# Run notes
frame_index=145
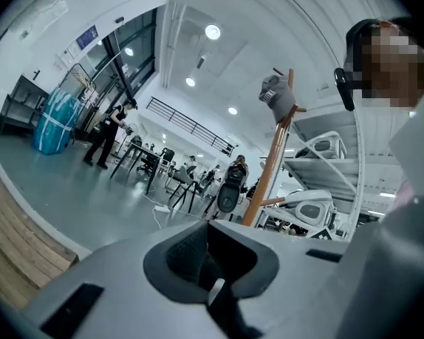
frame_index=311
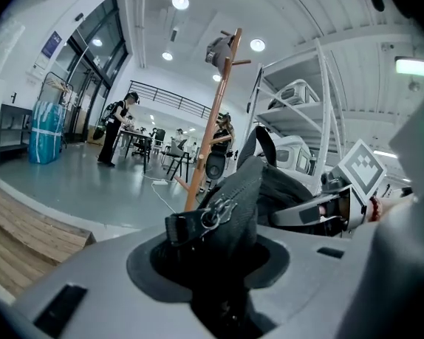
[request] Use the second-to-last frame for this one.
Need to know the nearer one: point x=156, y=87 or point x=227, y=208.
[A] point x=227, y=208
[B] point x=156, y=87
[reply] [A] point x=227, y=208
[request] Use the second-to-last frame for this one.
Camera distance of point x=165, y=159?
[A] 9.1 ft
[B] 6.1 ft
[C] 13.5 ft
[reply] [C] 13.5 ft
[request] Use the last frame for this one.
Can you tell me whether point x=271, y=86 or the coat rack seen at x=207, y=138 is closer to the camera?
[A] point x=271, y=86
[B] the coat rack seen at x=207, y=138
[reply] [B] the coat rack seen at x=207, y=138
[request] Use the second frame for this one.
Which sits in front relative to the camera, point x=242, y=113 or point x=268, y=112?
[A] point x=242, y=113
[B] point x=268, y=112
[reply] [B] point x=268, y=112
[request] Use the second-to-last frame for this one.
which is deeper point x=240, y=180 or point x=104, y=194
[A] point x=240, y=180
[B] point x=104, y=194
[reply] [A] point x=240, y=180
